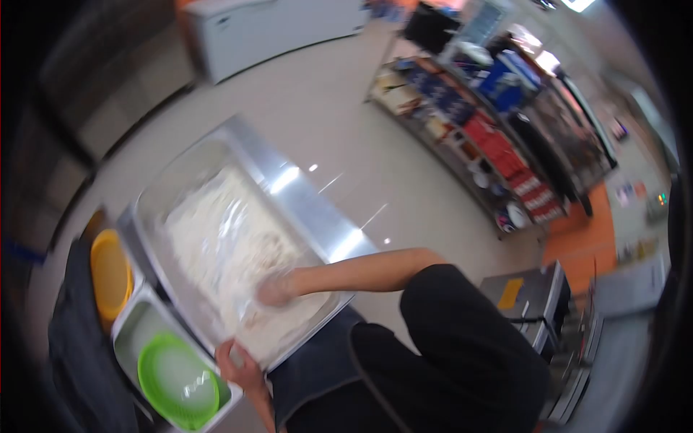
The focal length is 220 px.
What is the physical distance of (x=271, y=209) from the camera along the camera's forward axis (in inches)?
22.57

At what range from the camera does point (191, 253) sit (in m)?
0.49

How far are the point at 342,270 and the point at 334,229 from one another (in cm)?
30.3

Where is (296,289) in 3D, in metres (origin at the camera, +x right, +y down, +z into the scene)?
(-0.082, 0.106, 0.350)

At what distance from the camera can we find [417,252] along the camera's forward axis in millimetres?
344

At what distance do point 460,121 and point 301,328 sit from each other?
1.67m

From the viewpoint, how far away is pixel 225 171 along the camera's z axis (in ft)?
1.85

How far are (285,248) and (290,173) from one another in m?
0.23

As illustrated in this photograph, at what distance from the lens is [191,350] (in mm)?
315

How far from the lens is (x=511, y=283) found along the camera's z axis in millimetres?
1113

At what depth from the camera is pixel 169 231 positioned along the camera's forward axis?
47.9 cm

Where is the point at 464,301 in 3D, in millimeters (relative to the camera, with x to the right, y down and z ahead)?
(139, 91, 225)

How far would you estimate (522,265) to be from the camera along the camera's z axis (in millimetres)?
1673

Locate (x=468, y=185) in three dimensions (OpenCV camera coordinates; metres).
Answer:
(1.113, -0.356, 1.802)

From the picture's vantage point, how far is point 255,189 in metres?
0.57
